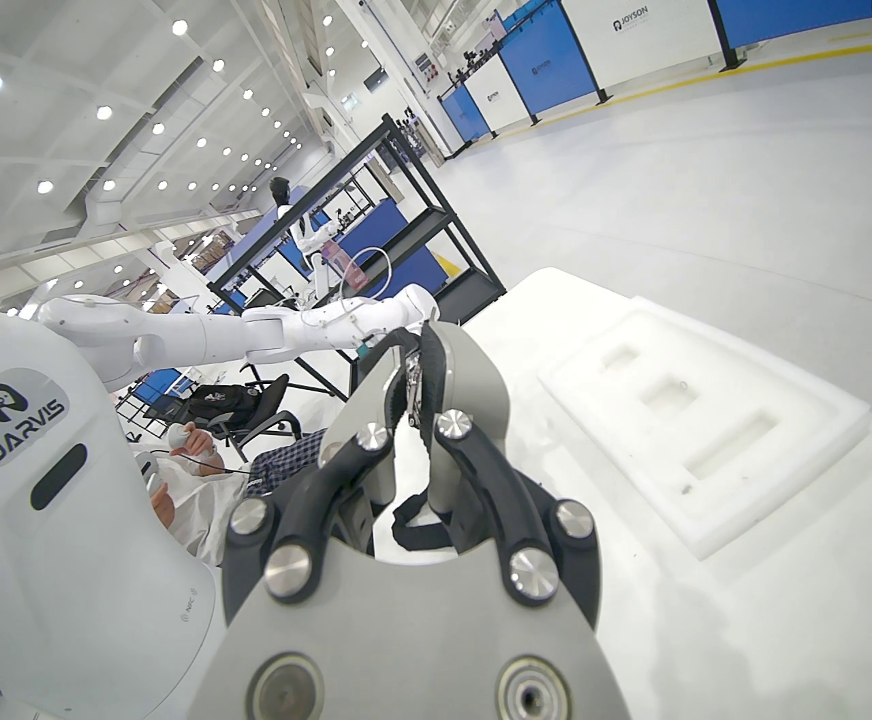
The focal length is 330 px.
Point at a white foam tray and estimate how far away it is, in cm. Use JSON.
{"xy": [716, 428], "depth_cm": 32.5}
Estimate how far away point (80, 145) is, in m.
3.454
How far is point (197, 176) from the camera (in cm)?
546.8
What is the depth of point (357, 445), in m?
0.080
